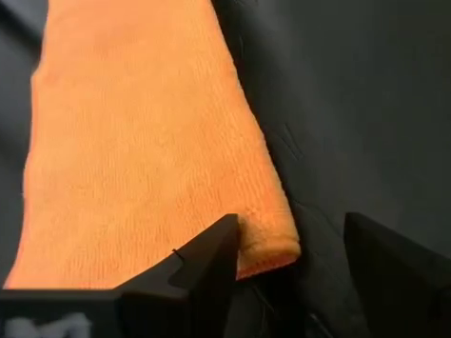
Determine whether the orange towel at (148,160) is positioned to the right of the gripper in the frame. Answer: No
remaining gripper advance to the orange towel in cm? Digits only. Answer: 4.8
